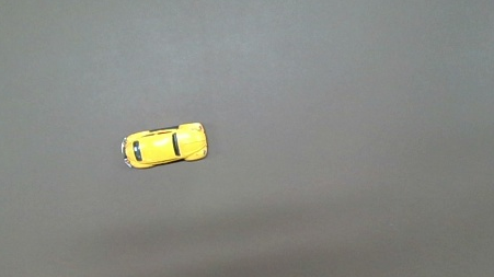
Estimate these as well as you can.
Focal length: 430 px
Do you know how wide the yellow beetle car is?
Measured across, the yellow beetle car comes to 4.6 centimeters.

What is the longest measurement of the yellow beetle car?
The estimate for the length of the yellow beetle car is 11.1 centimeters.

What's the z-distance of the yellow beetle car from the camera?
The depth of the yellow beetle car is 54.0 centimeters.

